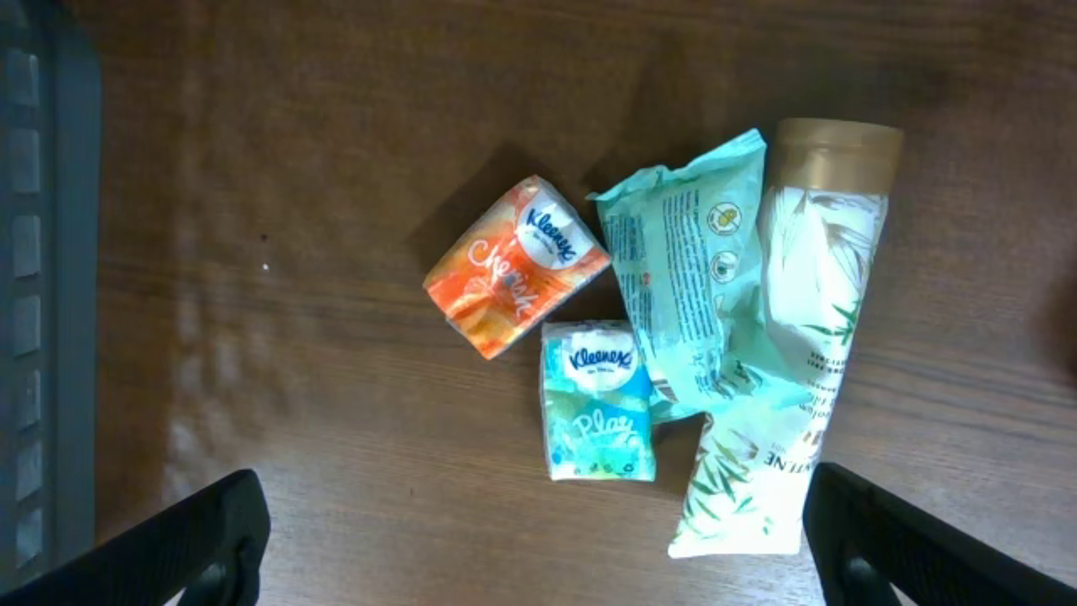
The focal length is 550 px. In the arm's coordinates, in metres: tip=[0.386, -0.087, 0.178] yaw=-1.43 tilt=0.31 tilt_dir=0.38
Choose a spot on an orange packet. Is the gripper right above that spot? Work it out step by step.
Orange packet: pixel (529, 255)
Where the gripper would land: (564, 320)
Offset right in the image ≈ -0.017 m
Offset up in the image ≈ 0.031 m
Image right, in the arm's axes = (cos(yaw), sin(yaw)) = (cos(-1.43), sin(-1.43)) = (0.140, -0.990)
Image up, in the arm's axes = (-sin(yaw), cos(yaw)) = (0.990, 0.140)
Move = offset right × image right + offset up × image up = -0.017 × (0.140, -0.990) + 0.031 × (0.990, 0.140) = (0.028, 0.021) m
New position = tip + move = (0.386, -0.087) + (0.028, 0.021) = (0.414, -0.066) m
Length of the move = √(0.028² + 0.021²) = 0.035 m
Lined up (within 0.02 m)? 0.035 ≥ 0.02, so no
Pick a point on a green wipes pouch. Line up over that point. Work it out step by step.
Green wipes pouch: pixel (596, 381)
Where the gripper would land: (564, 320)
Offset right in the image ≈ 0.014 m
Offset up in the image ≈ -0.026 m
Image right, in the arm's axes = (cos(yaw), sin(yaw)) = (cos(-1.43), sin(-1.43)) = (0.140, -0.990)
Image up, in the arm's axes = (-sin(yaw), cos(yaw)) = (0.990, 0.140)
Move = offset right × image right + offset up × image up = 0.014 × (0.140, -0.990) + (-0.026) × (0.990, 0.140) = (-0.024, -0.018) m
New position = tip + move = (0.386, -0.087) + (-0.024, -0.018) = (0.362, -0.105) m
Length of the move = √((-0.024)² + (-0.018)²) = 0.030 m
Lined up already (within 0.02 m)? 0.030 ≥ 0.02, so no
